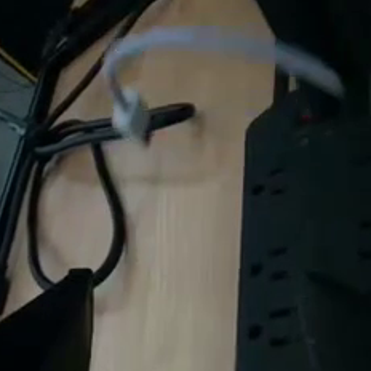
| camera-nearest of the spot at pixel (104,98) and the spot at pixel (116,223) | the spot at pixel (116,223) |
| the spot at pixel (203,197) camera range | 13.4 inches |
| depth reading for the spot at pixel (234,125) | 13.9 inches |
| closer to camera (the spot at pixel (85,325) vs the spot at pixel (290,128)) | the spot at pixel (85,325) |
